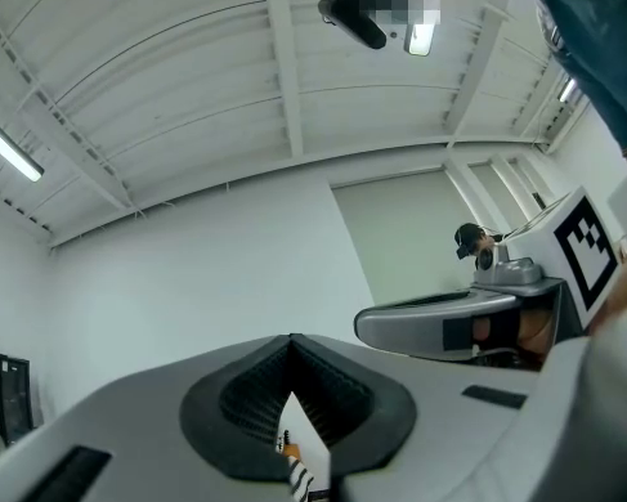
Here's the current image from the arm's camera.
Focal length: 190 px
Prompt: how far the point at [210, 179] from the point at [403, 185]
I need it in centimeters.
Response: I get 193.4 cm.

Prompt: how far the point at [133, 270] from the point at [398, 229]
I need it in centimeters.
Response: I get 251.6 cm.

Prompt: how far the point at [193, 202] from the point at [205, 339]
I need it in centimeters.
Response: I get 125.7 cm.

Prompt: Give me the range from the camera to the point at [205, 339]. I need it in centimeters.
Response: About 119.6 cm.

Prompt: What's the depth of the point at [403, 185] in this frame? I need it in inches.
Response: Its depth is about 76.6 in.

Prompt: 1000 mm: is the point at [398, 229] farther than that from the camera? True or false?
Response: true

